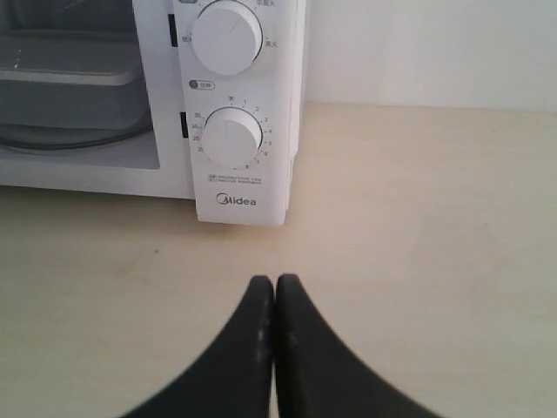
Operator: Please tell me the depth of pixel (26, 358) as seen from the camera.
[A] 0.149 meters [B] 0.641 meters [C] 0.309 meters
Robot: C
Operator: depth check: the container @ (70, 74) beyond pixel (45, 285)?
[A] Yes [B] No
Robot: A
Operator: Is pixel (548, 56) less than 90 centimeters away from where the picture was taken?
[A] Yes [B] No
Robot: A
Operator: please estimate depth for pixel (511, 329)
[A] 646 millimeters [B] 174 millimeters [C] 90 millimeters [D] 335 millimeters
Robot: D
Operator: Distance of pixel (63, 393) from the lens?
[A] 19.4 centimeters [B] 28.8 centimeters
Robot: B
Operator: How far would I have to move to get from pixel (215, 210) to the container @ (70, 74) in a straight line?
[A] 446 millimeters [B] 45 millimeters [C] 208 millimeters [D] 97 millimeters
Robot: C
